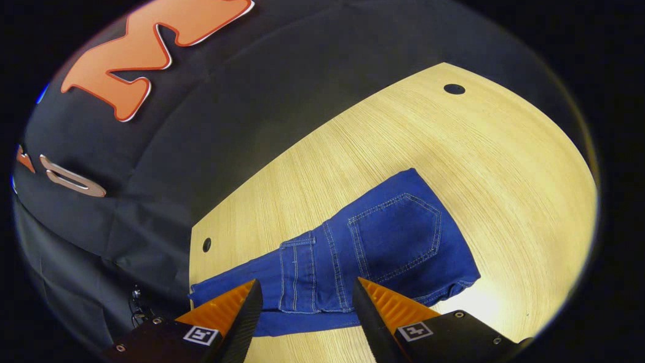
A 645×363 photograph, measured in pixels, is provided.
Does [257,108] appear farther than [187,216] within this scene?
No

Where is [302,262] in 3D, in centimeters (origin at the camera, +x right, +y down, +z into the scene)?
(-3.2, 15.5, 30.7)

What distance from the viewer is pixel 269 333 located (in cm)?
24.5

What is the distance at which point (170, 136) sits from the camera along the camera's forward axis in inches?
12.97

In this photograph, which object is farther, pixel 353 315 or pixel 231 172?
pixel 231 172

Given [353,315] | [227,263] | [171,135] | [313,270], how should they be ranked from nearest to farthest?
[353,315], [313,270], [171,135], [227,263]

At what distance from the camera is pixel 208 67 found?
0.255 m

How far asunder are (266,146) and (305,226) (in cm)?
25.7

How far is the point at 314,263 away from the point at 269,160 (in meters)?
0.350

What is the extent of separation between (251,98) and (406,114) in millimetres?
329

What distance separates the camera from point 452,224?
22.0 centimetres

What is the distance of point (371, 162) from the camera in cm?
36.7

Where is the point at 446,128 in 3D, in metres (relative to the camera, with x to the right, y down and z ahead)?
(0.240, -0.121, 0.314)

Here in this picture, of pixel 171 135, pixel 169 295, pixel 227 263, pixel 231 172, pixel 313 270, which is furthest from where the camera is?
pixel 169 295

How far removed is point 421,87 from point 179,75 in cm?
53.4

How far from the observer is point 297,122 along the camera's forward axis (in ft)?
1.492

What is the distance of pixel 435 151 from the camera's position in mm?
303

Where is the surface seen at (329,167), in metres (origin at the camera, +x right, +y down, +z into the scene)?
(0.016, -0.035, 0.418)

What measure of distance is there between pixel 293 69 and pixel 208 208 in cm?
56.4

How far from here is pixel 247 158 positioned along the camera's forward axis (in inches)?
19.25

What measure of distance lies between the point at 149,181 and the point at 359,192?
1.774ft

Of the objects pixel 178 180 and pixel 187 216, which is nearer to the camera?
pixel 178 180

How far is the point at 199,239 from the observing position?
576mm
